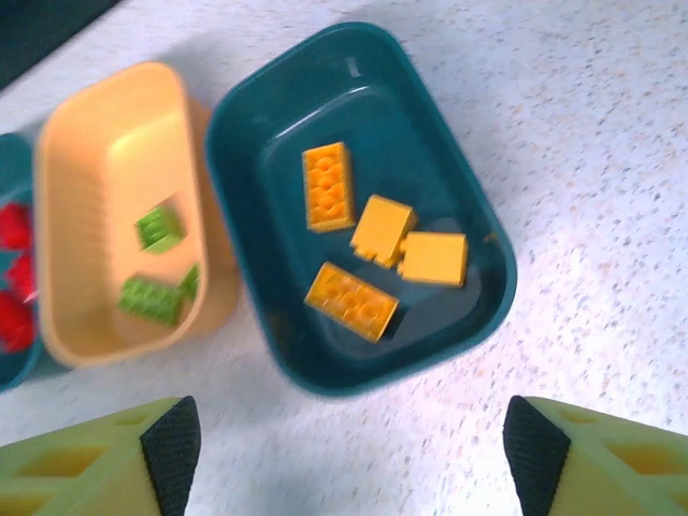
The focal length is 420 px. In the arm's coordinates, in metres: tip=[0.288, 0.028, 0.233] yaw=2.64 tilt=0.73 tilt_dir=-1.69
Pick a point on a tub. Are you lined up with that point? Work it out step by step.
Tub: at (398, 129)
Spot straight below the gripper: (453, 371)
Offset right in the image ≈ -0.030 m
Offset up in the image ≈ 0.190 m
Image right, in the arm's axes = (cos(yaw), sin(yaw)) = (cos(2.64), sin(2.64)) = (-0.877, 0.481)
Image up, in the arm's axes = (-sin(yaw), cos(yaw)) = (-0.481, -0.877)
Move = offset right * image right + offset up * image up = -0.030 * (-0.877, 0.481) + 0.190 * (-0.481, -0.877) = (-0.065, -0.181) m
Goal = tip + move = (0.288, 0.028) + (-0.065, -0.181) = (0.223, -0.153) m
Length of the move = sqrt((-0.065)^2 + (-0.181)^2) = 0.192 m
Lined up (within 0.02 m)? 0.192 >= 0.02, so no
